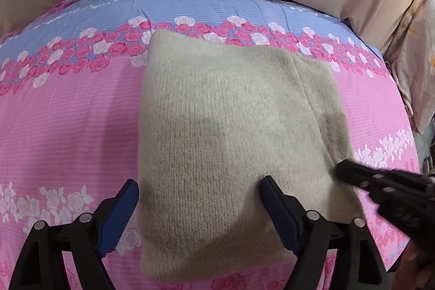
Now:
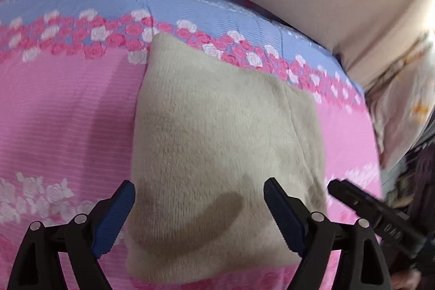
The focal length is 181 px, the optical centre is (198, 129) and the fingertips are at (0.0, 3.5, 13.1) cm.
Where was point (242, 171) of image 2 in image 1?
[250, 152]
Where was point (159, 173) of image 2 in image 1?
[159, 162]
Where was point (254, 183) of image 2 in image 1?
[264, 165]
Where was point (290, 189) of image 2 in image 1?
[308, 169]
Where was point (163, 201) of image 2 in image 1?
[164, 191]
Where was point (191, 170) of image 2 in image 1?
[190, 154]
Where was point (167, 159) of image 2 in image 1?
[165, 147]
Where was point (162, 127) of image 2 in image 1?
[159, 115]
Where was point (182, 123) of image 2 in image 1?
[178, 108]
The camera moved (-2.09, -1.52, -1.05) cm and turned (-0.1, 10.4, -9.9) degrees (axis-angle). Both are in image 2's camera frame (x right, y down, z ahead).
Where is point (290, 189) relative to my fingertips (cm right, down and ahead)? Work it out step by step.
Same point in image 1: (308, 169)
Lens distortion: too large to triangulate
Depth ≈ 15.1 cm
Right of the camera ≈ 8.9 cm
Down from the camera ≈ 5.8 cm
Offset = (right, down, depth) - fingertips = (8.9, 5.8, 15.1) - (0.0, 3.5, 13.1) = (8.9, 2.3, 2.0) cm
Is that point where the fingertips would close? no
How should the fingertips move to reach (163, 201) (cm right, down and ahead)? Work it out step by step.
Same point in image 1: (164, 191)
Lens distortion: small
With the camera's turn undone = (164, 191) rotated by (0.1, -10.4, 9.9) degrees = (118, 184)
Disparity in x = 118 - 163 = -45 px
Pixels from centre = 118 - 198 = -80 px
Depth = (focal length × move right - pixels from centre × move ahead) / disparity = (181 × (-2.09) - (-80) × (-1.05)) / (-45) = (-378.29 - 84) / (-45) = -462.29 / (-45) = 10.3 cm
Right of the camera ≈ -2.1 cm
Down from the camera ≈ 4.4 cm
Offset = (right, down, depth) - fingertips = (-2.1, 4.4, 10.3) - (0.0, 3.5, 13.1) = (-2.1, 0.9, -2.8) cm
Is that point where the fingertips would close? maybe
